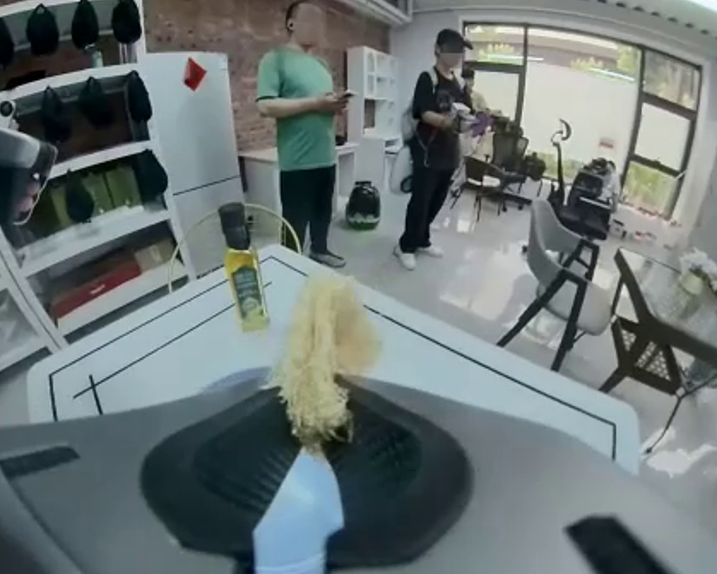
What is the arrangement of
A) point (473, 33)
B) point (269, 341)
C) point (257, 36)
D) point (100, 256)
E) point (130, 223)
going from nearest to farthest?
point (269, 341) → point (130, 223) → point (100, 256) → point (257, 36) → point (473, 33)

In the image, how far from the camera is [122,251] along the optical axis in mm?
1405

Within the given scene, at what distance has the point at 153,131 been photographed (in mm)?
940

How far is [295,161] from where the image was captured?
1.22 metres

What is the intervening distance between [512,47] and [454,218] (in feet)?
9.01

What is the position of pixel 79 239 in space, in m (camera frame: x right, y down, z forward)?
(-1.515, -0.205, 0.905)

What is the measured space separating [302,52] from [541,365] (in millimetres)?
2100

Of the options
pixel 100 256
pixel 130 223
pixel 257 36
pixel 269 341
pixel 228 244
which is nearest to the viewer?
pixel 228 244

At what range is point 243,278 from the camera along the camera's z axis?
13.26 inches

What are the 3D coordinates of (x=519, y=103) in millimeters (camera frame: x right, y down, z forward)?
(2438, -2485, 2941)

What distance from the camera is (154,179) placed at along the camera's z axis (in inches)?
41.54

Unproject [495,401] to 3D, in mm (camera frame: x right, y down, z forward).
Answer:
(187, 157, 334)

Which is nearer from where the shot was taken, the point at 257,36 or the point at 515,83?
the point at 257,36

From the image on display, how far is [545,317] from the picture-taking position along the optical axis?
1.62 metres

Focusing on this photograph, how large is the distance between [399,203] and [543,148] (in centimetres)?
237.8

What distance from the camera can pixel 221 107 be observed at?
124.5 cm

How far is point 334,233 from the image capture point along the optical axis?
240.6cm

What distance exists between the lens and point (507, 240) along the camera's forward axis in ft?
8.18

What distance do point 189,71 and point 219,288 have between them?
1.47 m

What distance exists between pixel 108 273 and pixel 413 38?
4.75 metres

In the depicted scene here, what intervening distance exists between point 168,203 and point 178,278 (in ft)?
1.81

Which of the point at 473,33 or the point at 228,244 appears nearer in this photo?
the point at 228,244

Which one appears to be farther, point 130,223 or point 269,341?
point 130,223
